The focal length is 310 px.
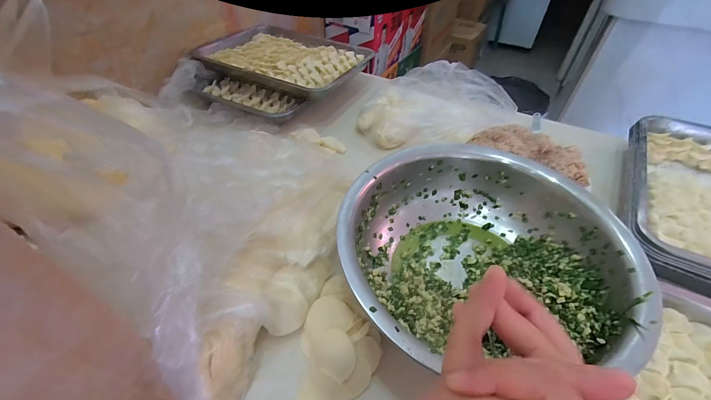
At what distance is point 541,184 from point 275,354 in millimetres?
427

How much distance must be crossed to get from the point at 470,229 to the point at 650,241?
8.85 inches

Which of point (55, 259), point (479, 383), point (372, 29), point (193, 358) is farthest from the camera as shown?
point (372, 29)

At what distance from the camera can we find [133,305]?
8.46 inches

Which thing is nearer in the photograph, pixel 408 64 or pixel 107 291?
pixel 107 291

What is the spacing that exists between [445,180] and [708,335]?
359 millimetres

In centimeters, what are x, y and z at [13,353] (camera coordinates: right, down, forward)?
(-17.3, 7.8, 15.7)

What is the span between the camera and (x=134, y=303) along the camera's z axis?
0.705ft

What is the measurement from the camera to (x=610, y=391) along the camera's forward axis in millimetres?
137

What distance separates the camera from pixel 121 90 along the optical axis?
0.572 metres

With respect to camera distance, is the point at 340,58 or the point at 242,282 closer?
the point at 242,282

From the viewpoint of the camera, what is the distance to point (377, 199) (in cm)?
45.4

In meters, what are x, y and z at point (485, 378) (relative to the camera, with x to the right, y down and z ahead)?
(0.060, 0.082, 0.142)

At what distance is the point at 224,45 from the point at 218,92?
19.4 centimetres

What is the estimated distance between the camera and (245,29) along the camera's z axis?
0.880 metres

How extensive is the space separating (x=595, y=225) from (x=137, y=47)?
984 millimetres

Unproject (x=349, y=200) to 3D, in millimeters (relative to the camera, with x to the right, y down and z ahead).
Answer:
(-8, 1, 400)

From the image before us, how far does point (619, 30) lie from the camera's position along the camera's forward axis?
1317 millimetres

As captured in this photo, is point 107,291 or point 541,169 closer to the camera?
point 107,291

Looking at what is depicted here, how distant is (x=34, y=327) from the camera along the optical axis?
161 millimetres

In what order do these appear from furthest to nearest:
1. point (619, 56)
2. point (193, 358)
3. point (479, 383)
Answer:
point (619, 56), point (193, 358), point (479, 383)

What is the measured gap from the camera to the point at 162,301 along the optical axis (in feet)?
0.753

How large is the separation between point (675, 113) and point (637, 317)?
170.8cm
